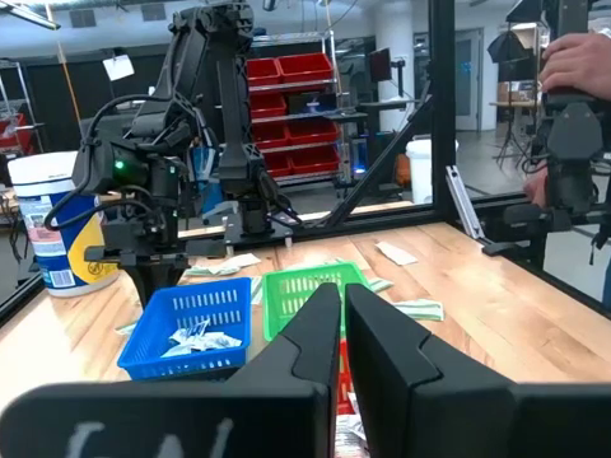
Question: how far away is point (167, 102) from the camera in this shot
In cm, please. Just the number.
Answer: 53

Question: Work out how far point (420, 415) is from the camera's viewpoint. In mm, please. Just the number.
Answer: 56

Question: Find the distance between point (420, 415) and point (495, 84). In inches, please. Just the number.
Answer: 164

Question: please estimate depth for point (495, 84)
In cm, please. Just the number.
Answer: 364

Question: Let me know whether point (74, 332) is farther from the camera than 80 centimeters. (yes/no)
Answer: no

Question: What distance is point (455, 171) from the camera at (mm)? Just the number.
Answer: 737

